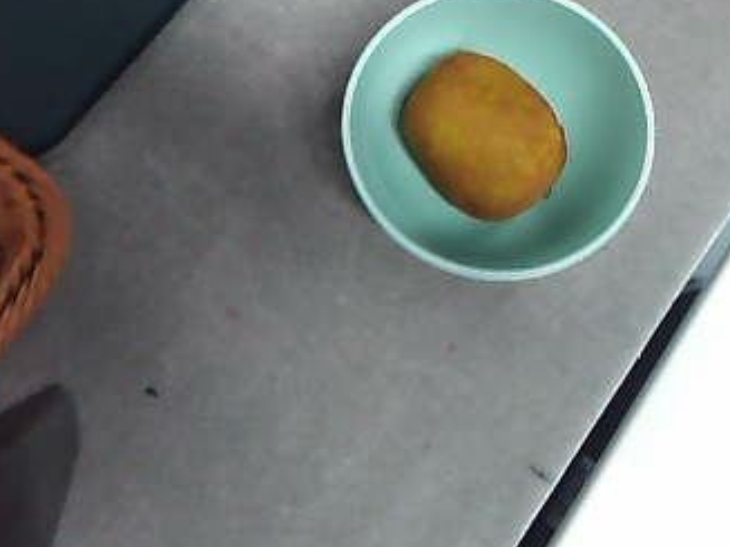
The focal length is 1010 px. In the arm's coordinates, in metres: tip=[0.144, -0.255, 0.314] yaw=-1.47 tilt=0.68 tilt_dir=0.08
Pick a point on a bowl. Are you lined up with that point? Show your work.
Bowl: pixel (536, 30)
Where the gripper would land if lowered vertically: (453, 476)
Offset right in the image ~ 0.036 m
Offset up in the image ~ 0.174 m
Image right, in the arm's axes = (cos(yaw), sin(yaw)) = (cos(-1.47), sin(-1.47)) = (0.101, -0.995)
Image up, in the arm's axes = (-sin(yaw), cos(yaw)) = (0.995, 0.101)
Move = offset right * image right + offset up * image up = 0.036 * (0.101, -0.995) + 0.174 * (0.995, 0.101) = (0.177, -0.018) m
Goal = tip + move = (0.144, -0.255) + (0.177, -0.018) = (0.321, -0.273) m
Distance to move = sqrt(0.177**2 + (-0.018)**2) = 0.178 m
Lined up (within 0.02 m)? 0.178 >= 0.02, so no
